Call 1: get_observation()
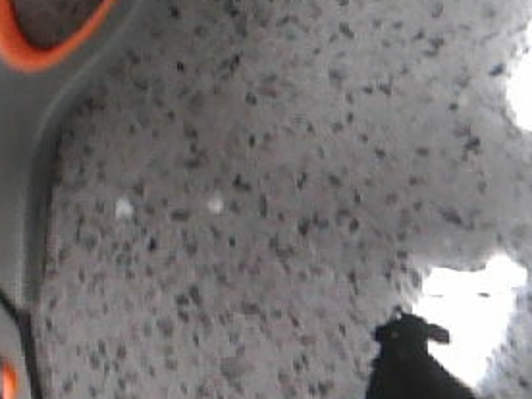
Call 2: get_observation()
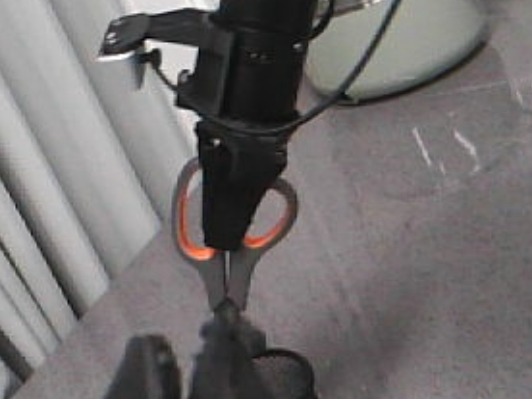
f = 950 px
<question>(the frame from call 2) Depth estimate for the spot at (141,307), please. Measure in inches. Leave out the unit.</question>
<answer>39.6</answer>
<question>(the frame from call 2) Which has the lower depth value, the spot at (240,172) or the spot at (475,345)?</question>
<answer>spot at (240,172)</answer>
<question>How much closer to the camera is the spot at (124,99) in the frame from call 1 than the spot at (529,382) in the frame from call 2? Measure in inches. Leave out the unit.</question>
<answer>21.0</answer>
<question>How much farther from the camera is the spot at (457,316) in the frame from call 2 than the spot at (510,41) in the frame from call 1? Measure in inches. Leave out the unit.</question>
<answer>25.1</answer>
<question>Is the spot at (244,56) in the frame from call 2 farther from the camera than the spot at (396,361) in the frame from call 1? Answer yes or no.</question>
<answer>yes</answer>
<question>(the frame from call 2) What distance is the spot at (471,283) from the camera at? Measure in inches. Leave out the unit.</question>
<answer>32.6</answer>
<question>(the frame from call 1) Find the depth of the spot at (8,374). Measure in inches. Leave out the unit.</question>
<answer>7.2</answer>
